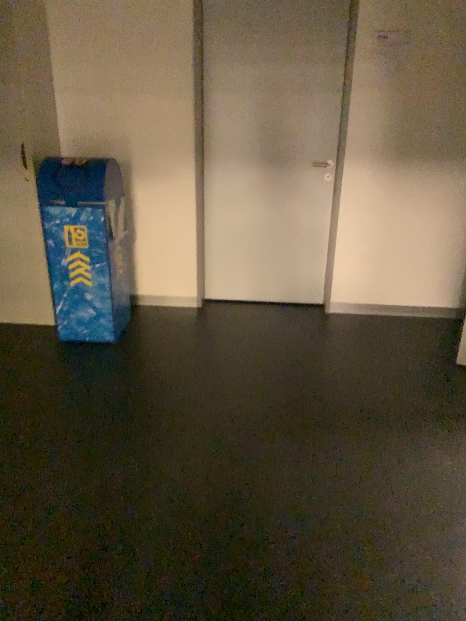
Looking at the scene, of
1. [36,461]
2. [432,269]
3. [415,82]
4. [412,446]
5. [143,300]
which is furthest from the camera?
[143,300]

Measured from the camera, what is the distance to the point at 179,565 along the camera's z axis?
1.71m

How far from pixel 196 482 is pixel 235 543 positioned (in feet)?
1.12

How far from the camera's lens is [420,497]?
79.8 inches

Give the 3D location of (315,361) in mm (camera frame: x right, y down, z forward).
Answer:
(490, 339, 3049)

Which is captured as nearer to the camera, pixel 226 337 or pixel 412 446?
pixel 412 446

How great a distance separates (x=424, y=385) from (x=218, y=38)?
2.42 m

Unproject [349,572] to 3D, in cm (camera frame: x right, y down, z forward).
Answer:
(38, 88, 170)

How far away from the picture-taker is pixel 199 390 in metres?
2.75

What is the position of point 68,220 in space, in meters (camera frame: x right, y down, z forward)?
(-0.94, -0.47, 2.97)

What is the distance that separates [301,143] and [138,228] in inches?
49.0

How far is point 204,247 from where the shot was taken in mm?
3789

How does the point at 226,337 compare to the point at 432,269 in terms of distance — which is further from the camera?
the point at 432,269

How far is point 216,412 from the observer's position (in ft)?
8.40

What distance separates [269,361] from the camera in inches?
120

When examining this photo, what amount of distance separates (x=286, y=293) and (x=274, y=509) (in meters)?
2.11

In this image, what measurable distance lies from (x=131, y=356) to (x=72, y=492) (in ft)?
3.76

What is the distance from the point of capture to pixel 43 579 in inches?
64.8

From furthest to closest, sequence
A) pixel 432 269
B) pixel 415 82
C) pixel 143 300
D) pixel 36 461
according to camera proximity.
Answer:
pixel 143 300 → pixel 432 269 → pixel 415 82 → pixel 36 461

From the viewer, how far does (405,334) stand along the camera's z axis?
133 inches

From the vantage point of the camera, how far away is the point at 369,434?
2.41 meters

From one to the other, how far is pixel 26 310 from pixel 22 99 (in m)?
1.31

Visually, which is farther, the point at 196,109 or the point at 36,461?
the point at 196,109
